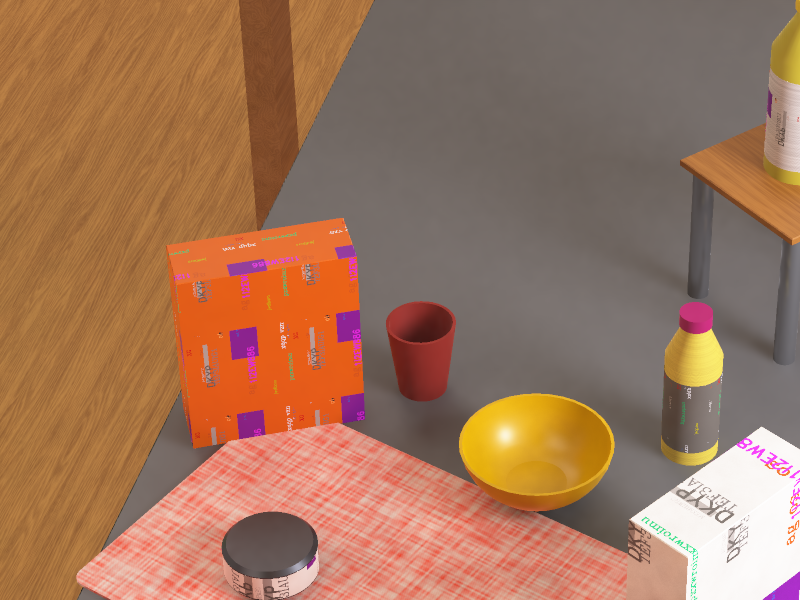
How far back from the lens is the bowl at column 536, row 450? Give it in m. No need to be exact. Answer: 2.3
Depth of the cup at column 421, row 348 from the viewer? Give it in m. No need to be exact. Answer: 2.4
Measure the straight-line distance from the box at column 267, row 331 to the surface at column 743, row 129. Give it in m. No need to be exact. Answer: 0.7
